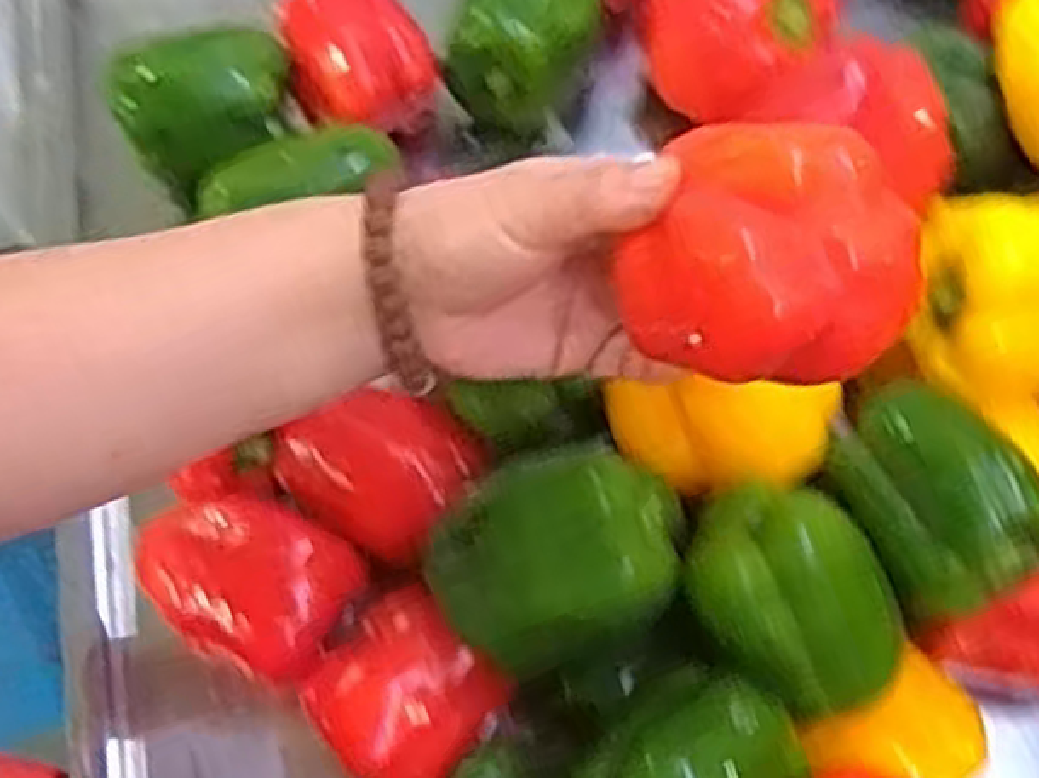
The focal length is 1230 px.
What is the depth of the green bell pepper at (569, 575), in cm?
50.2
